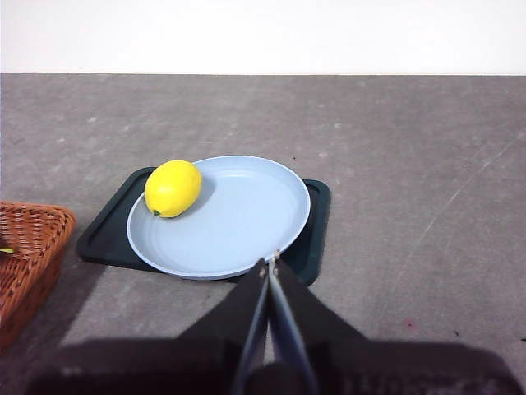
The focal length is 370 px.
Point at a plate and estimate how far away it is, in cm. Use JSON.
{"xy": [249, 213], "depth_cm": 42.7}
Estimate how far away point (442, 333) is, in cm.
31.2
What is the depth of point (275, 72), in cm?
75.0
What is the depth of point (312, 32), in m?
0.688
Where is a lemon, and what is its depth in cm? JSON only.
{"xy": [173, 188], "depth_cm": 40.3}
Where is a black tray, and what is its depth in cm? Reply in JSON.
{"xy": [103, 243], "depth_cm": 41.4}
